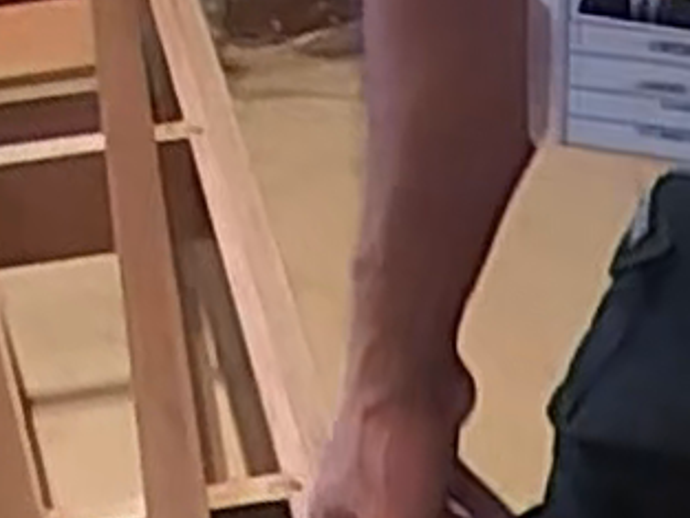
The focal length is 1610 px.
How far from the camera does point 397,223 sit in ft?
2.212

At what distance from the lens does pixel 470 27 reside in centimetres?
63.4

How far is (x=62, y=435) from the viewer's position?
130.4cm

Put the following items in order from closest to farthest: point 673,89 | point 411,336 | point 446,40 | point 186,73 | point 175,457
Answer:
1. point 673,89
2. point 446,40
3. point 411,336
4. point 175,457
5. point 186,73

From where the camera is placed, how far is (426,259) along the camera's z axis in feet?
2.265

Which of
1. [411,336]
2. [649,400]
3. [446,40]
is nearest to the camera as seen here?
[446,40]

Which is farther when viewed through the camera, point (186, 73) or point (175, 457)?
point (186, 73)

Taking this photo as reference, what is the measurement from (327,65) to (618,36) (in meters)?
1.445

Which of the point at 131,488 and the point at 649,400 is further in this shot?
the point at 131,488

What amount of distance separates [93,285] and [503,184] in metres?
0.888

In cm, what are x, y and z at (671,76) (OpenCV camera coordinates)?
(6.0, -3.4, 30.6)

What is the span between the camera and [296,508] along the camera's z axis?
3.450ft

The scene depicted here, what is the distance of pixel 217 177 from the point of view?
1233 millimetres

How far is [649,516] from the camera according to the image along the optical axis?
0.929 meters

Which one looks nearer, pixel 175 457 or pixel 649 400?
pixel 649 400

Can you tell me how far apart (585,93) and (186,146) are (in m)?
0.960

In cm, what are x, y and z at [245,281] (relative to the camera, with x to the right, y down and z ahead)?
(-7.1, 1.6, 116.1)

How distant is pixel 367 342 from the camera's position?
69.7cm

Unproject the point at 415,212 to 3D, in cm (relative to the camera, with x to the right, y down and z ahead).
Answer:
(2.9, -1.9, 67.5)

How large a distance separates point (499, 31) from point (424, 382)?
16.4cm

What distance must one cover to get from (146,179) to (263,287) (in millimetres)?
142

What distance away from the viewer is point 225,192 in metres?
1.216

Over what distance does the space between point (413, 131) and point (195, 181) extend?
626mm
